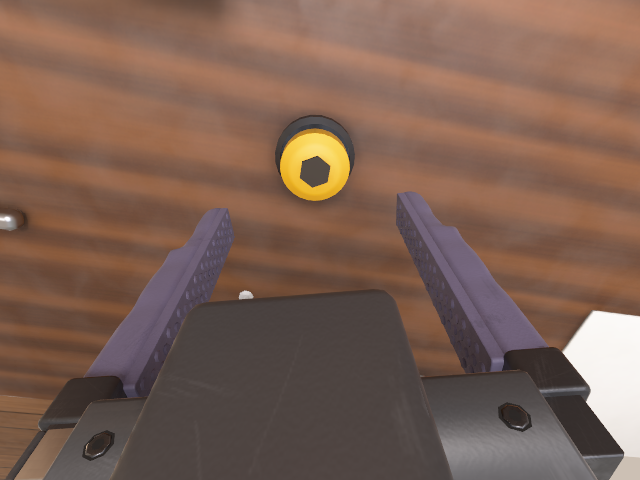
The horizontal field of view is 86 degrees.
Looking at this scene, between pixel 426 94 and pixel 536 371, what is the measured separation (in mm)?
218

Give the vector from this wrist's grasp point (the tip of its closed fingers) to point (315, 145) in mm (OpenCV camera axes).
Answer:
(0, -50, 54)

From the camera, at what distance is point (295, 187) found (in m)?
0.237

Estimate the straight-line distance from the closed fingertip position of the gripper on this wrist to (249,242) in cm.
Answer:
14.6

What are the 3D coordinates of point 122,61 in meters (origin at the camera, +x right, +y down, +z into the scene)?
(-0.133, -0.120, 0.230)

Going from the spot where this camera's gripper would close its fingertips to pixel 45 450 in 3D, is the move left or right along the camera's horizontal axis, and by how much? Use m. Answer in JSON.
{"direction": "left", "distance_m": 0.049}

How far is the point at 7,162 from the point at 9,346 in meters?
0.217

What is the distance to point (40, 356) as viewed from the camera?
0.369 metres

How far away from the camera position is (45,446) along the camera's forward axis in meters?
0.065

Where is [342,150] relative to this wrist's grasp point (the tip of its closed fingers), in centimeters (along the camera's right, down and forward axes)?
(1.8, -4.8, 6.0)

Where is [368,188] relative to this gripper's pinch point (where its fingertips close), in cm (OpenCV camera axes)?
(4.3, -3.0, 10.9)

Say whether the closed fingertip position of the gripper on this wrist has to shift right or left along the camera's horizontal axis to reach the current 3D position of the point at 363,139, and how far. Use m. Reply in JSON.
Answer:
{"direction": "right", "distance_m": 0.036}

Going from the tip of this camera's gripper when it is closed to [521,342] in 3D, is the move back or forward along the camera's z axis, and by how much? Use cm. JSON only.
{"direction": "back", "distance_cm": 8.9}

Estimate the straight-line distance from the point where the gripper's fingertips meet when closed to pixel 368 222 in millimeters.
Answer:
132

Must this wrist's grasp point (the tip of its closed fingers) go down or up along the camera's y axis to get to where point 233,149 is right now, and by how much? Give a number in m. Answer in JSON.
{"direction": "up", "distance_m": 0.057}

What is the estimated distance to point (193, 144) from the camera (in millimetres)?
258

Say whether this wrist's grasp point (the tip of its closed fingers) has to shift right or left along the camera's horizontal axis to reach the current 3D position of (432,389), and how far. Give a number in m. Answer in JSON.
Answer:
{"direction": "right", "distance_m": 0.023}

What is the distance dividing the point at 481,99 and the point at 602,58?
81 millimetres

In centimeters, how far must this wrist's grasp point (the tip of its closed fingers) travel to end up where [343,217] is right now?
12.4

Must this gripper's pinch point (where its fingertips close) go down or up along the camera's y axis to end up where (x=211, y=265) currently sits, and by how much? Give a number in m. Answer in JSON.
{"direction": "down", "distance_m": 0.022}
